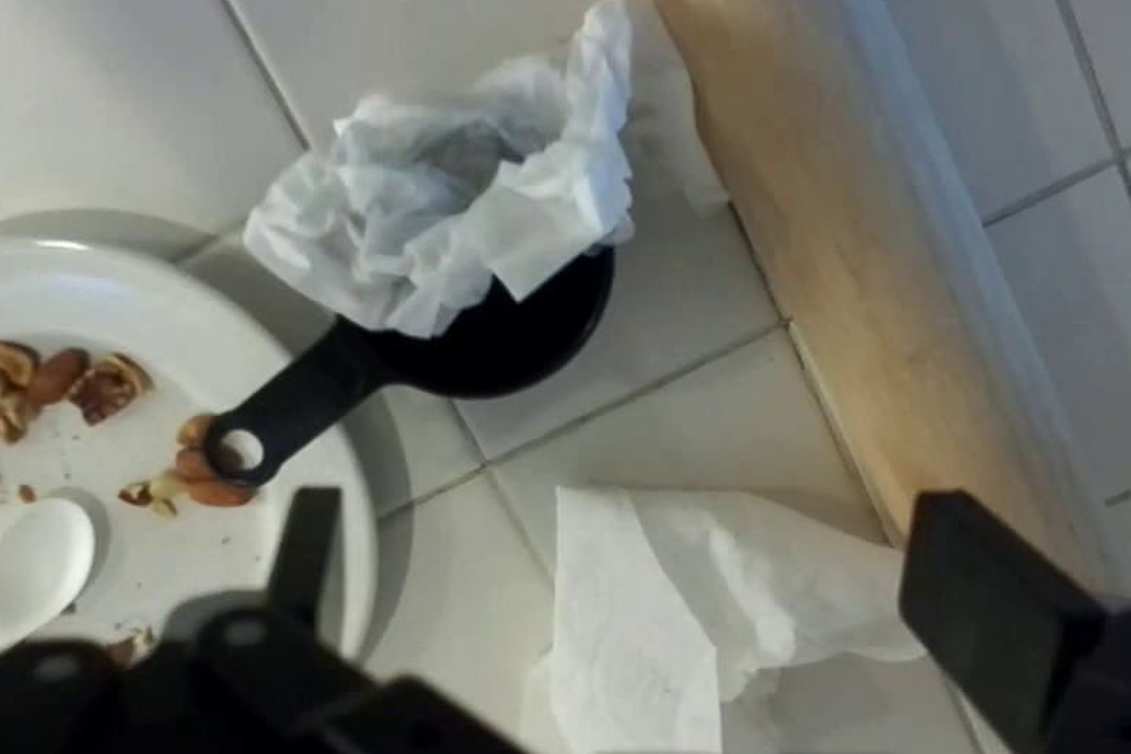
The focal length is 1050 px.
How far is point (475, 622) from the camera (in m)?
0.388
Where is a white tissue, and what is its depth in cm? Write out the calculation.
Pixel: (412, 212)
Opposite edges: (273, 272), (690, 89)
Span in pixels = √((690 − 273)² + (272 − 89)²) = 455 px
Physical span ≈ 12.6 cm
Depth = focal length × physical span ÷ span in pixels = 1050 × 12.6 ÷ 455 = 29.1 cm
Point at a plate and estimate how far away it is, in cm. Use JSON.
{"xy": [42, 294], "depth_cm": 33.6}
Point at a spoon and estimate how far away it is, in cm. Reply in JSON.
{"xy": [29, 589], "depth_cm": 37.1}
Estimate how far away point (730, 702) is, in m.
0.391
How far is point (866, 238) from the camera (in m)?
0.288
